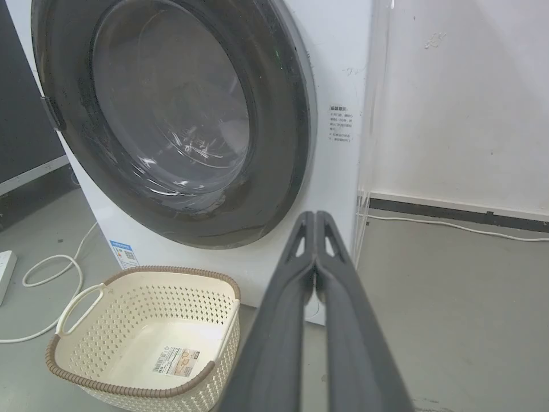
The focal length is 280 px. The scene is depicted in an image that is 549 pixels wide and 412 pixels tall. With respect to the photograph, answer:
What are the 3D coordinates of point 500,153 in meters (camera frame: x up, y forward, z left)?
(0.155, 0.738, -0.662)

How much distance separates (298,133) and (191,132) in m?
0.271

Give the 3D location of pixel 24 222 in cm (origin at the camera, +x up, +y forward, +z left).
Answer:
(-6.4, 114.7, 95.3)

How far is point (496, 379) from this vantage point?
486 millimetres

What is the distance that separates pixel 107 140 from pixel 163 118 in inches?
4.26

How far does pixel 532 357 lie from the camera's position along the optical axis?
1.655 feet

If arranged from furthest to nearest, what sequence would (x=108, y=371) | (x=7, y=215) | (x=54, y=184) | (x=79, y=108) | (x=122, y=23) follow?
(x=54, y=184) → (x=7, y=215) → (x=108, y=371) → (x=79, y=108) → (x=122, y=23)

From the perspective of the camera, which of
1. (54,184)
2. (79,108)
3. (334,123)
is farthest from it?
(54,184)

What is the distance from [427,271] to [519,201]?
0.398m

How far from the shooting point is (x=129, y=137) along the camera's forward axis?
22.11 inches

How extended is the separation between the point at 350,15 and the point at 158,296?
0.653 m

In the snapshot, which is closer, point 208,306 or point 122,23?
point 122,23

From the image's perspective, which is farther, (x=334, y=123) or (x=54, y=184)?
(x=54, y=184)

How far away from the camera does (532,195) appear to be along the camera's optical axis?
0.756 metres

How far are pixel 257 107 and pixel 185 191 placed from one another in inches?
10.03

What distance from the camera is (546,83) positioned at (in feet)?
2.029

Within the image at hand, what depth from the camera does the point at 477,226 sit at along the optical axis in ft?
2.786

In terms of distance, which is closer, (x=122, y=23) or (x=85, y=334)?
(x=122, y=23)

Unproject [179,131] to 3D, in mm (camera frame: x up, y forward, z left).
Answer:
(141, 552, 179)

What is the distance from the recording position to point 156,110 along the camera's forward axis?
546 mm

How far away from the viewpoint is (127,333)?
651mm

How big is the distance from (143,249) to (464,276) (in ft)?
2.722

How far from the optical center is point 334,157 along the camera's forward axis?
388mm
